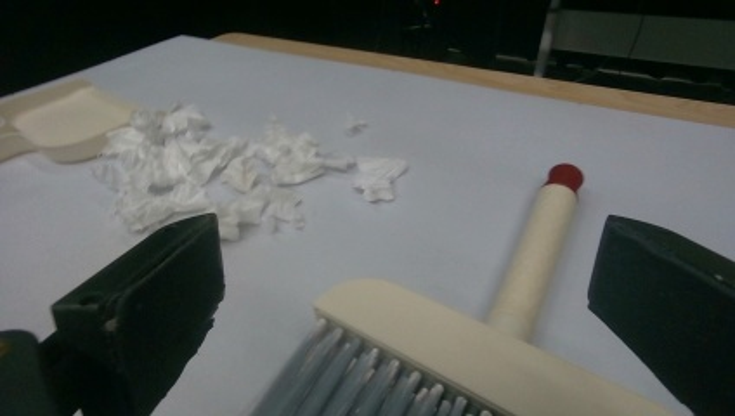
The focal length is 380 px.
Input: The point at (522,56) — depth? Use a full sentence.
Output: The z-distance from the camera to the point at (522,56) is 1.624 metres.
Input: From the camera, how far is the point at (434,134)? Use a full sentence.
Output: Relative to the camera, the point at (434,134) sits at a depth of 0.324 metres.
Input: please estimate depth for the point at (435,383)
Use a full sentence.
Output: Relative to the camera, the point at (435,383) sits at a depth of 0.148 metres.
